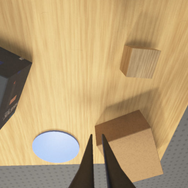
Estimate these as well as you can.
In camera coordinates, the coaster at (55, 146) has a depth of 228 mm.
The distance from the camera to the cube at (139, 61) is 135 mm.
The depth of the point at (8, 168) exceeds that of the box at (131, 145) by 80 mm.
Taking depth into account, the point at (94, 144) and the point at (90, 49) are 175 mm apart.
The point at (104, 40) is at a depth of 152 mm.
